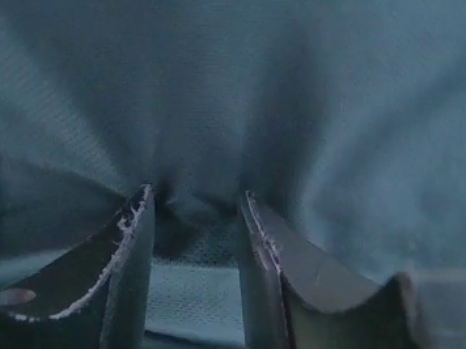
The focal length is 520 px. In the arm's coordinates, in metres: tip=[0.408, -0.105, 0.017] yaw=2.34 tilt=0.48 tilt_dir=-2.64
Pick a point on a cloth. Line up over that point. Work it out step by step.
Cloth: at (412, 90)
Spot straight below the gripper: (196, 195)
Offset right in the image ≈ 0.064 m
Offset up in the image ≈ 0.030 m
Image right, in the arm's axes = (cos(yaw), sin(yaw)) = (cos(2.34), sin(2.34)) = (-0.696, 0.718)
Image up, in the arm's axes = (-sin(yaw), cos(yaw)) = (-0.718, -0.696)
Move = offset right · image right + offset up · image up = 0.064 · (-0.696, 0.718) + 0.030 · (-0.718, -0.696) = (-0.066, 0.025) m
New position = tip + move = (0.408, -0.105) + (-0.066, 0.025) = (0.342, -0.080) m
Length of the move = √((-0.066)² + 0.025²) = 0.071 m
Lined up before the move (within 0.02 m)? 0.071 ≥ 0.02, so no
